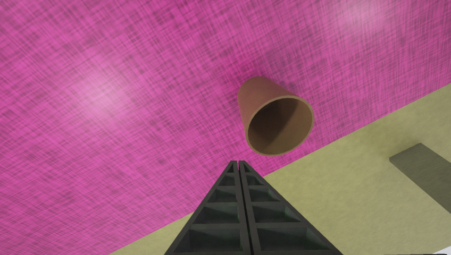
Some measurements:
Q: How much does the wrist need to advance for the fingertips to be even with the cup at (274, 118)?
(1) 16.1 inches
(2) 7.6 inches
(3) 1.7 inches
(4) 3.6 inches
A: 2
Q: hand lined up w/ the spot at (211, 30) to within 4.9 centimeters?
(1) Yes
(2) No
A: 2
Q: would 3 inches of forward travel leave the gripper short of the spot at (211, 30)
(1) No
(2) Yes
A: 2
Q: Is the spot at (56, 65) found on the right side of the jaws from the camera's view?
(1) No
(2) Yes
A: 1
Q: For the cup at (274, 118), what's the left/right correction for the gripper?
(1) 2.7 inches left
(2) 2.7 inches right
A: 2
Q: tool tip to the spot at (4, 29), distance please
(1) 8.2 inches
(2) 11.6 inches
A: 2
